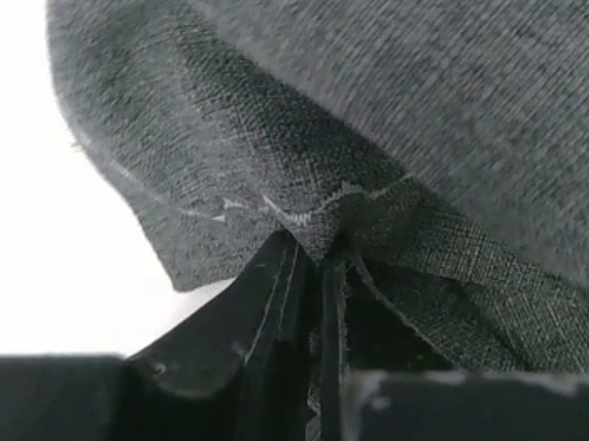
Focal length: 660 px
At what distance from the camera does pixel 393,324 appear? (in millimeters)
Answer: ~89 millimeters.
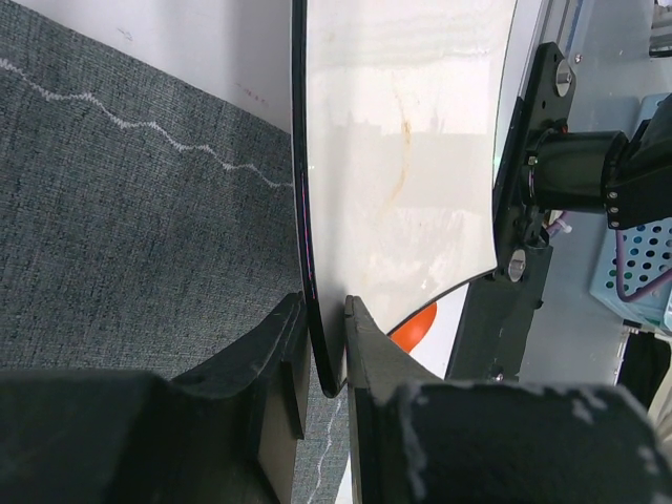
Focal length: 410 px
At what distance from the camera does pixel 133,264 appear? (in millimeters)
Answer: ~148 millimeters.
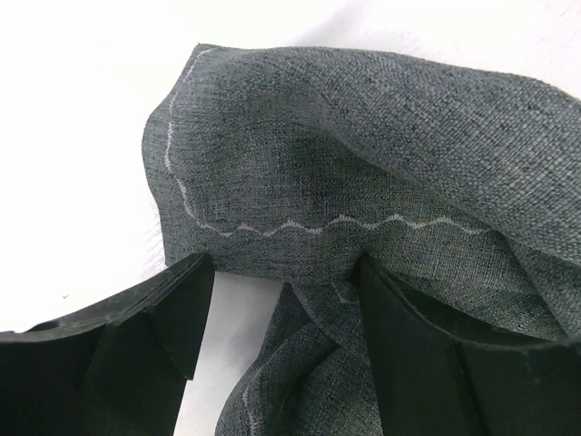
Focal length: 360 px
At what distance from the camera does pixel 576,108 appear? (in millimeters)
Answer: ~85 millimeters.
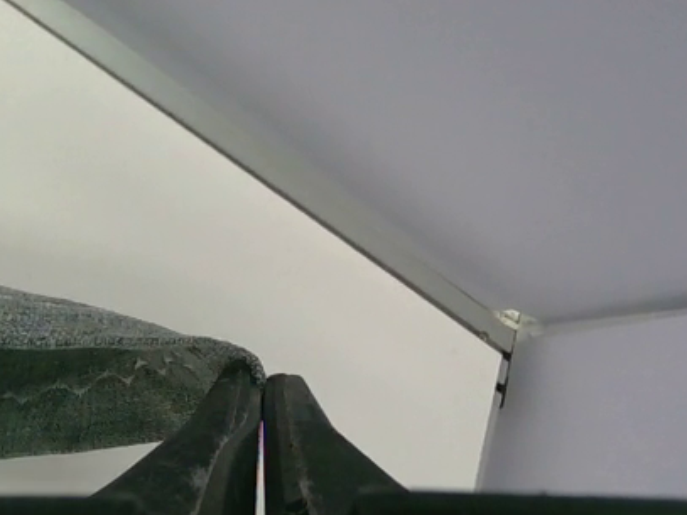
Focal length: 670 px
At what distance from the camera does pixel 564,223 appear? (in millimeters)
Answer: ~467 millimeters.
